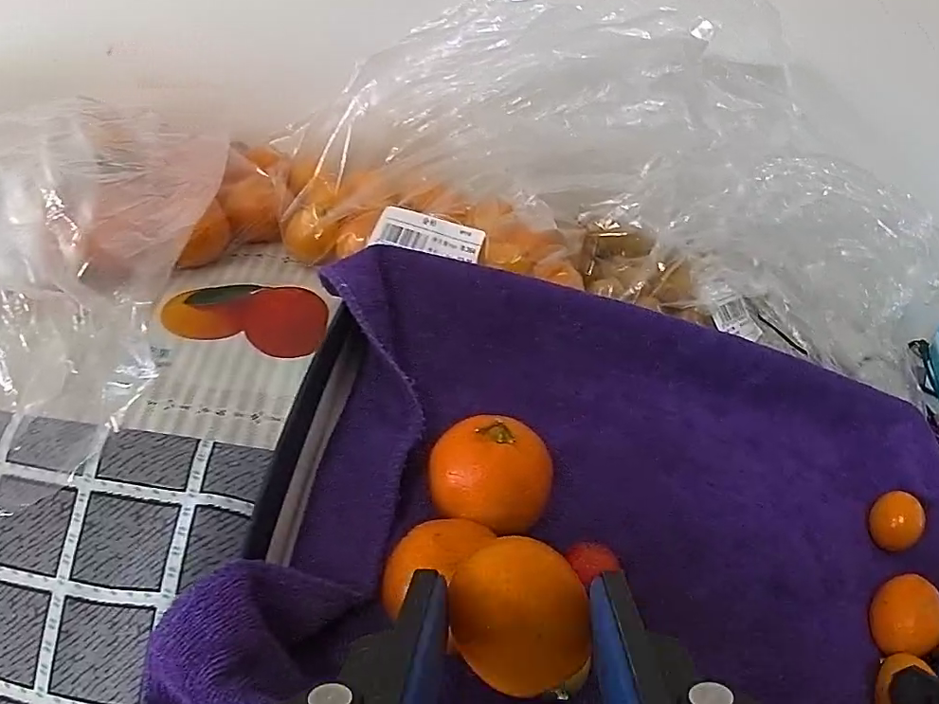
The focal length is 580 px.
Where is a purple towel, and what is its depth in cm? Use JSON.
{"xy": [729, 467], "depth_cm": 26.2}
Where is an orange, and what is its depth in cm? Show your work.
Position in the image: (487, 467)
Endpoints: (431, 450), (549, 491)
Apparent size = √((549 − 431)² + (491 − 450)²) = 125 px
Physical size ≈ 4.1 cm
Distance from the camera = focal length × physical size / apparent size = 580 × 4.1 / 125 = 19.0 cm
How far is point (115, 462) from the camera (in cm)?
17.2
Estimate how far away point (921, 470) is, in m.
0.271
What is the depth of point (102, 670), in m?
0.131
